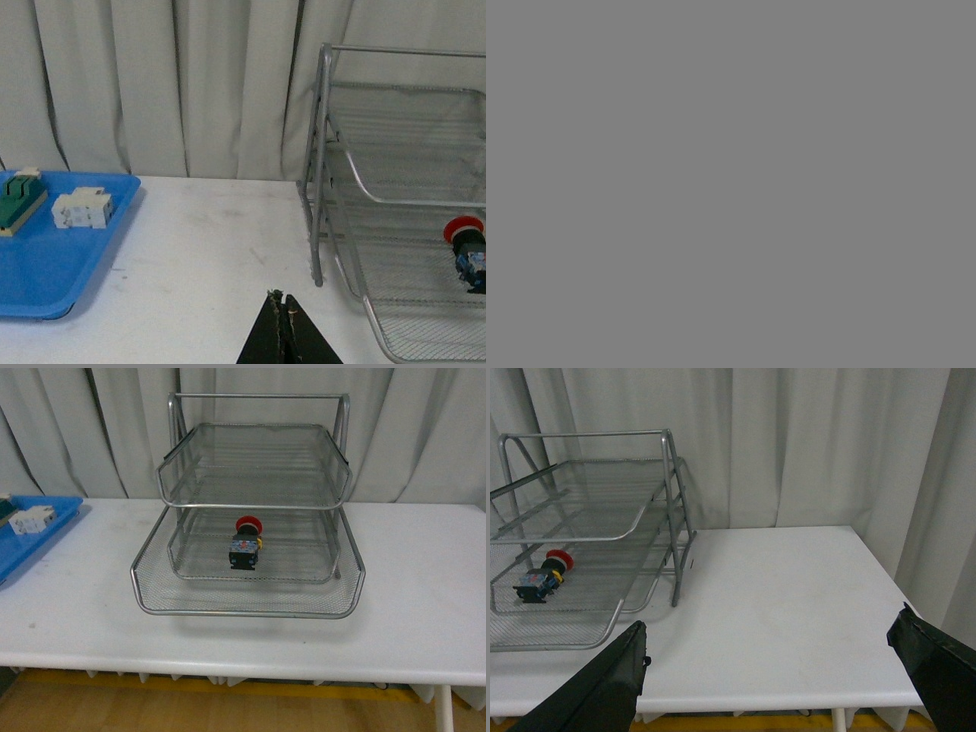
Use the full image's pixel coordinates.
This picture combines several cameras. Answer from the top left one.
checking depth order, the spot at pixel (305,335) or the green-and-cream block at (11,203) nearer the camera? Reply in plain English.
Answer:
The spot at pixel (305,335) sits closer.
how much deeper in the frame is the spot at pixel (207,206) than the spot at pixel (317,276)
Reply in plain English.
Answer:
About 0.16 m.
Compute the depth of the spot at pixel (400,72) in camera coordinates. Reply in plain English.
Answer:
Approximately 0.63 m.
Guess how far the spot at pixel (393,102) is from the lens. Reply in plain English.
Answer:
Around 0.65 m.
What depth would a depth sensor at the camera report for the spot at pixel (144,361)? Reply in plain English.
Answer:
0.39 m, roughly.
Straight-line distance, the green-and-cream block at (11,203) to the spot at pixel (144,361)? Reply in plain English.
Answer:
Roughly 0.35 m.
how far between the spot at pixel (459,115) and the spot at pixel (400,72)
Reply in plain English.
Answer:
approx 0.13 m
